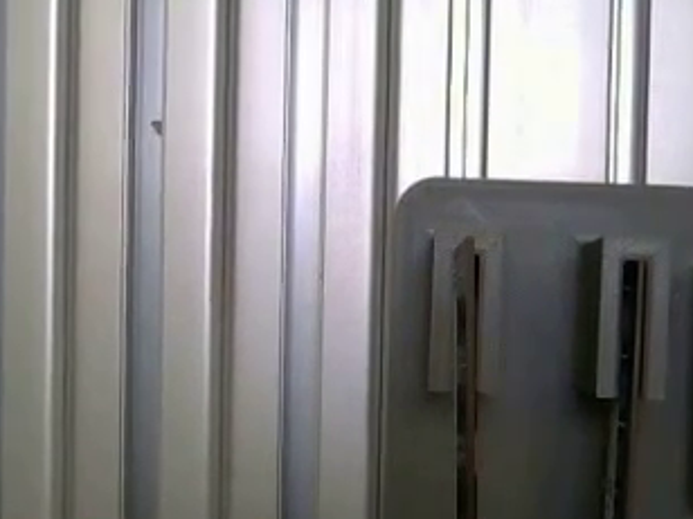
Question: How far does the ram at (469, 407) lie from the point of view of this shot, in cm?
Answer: Close to 20.2 centimetres.

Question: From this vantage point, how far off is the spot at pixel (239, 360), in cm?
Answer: That's 22.0 centimetres.

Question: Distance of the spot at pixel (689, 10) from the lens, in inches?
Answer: 8.6 inches.

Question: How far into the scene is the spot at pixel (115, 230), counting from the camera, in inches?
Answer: Its depth is about 8.8 inches.

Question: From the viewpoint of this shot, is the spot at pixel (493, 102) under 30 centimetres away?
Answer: yep

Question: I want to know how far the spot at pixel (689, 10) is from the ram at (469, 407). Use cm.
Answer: It's about 11.1 centimetres.

